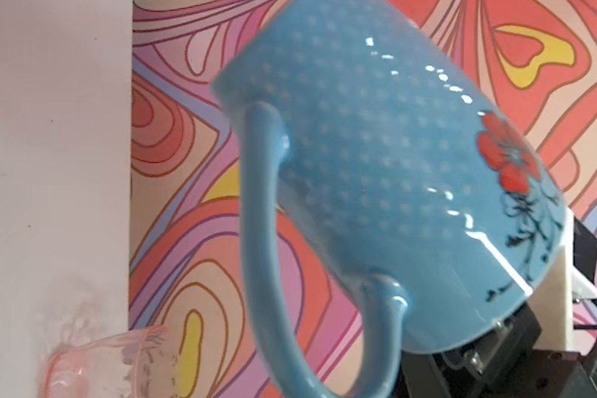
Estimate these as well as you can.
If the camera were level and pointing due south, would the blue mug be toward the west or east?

West.

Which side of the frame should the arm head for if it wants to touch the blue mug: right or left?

Right.

